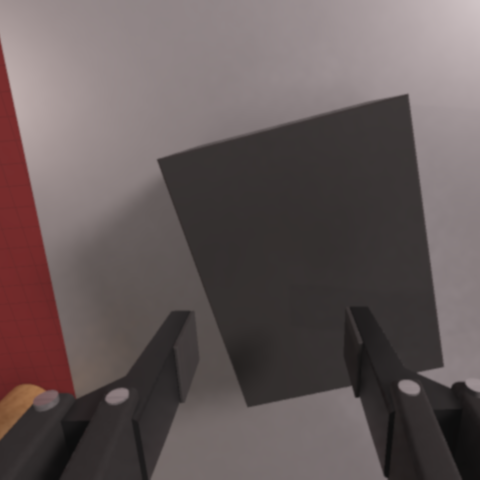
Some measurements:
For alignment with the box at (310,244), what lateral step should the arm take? 15 mm to the right, approximately.
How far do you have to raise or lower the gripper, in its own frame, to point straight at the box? Offset is 22 mm up.
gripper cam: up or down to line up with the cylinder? Nudge it down.
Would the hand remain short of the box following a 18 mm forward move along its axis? yes
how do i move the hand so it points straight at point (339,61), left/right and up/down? Move 35 mm to the right and 100 mm up to align with point (339,61).
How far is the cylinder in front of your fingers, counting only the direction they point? About 74 mm.
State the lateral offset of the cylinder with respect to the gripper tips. 170 mm to the left, roughly.
